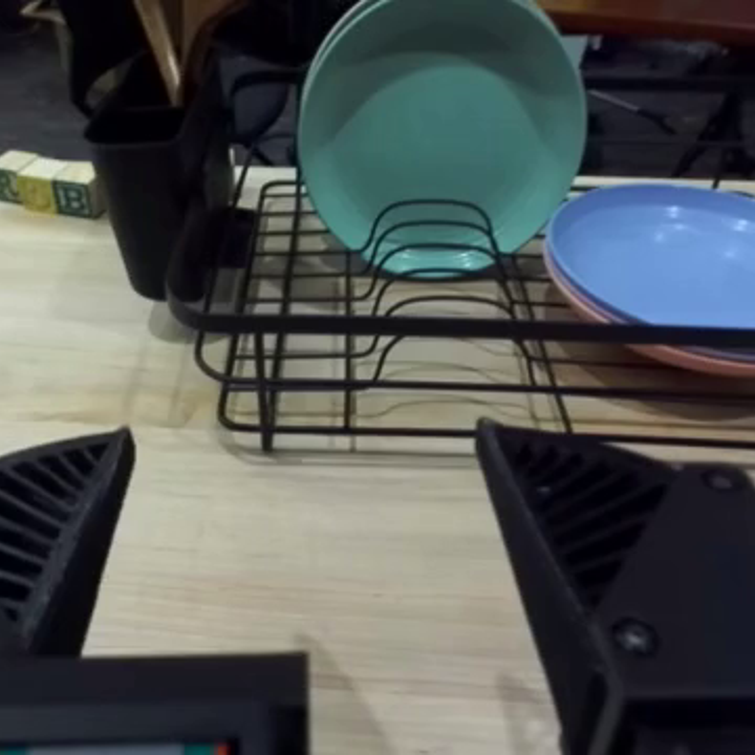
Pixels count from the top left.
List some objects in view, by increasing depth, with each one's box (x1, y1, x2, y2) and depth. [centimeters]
- black utensil holder: [84, 55, 233, 300], 37.9 cm
- green plate: [298, 0, 585, 277], 48.7 cm
- small yellow box: [19, 157, 65, 214], 57.9 cm

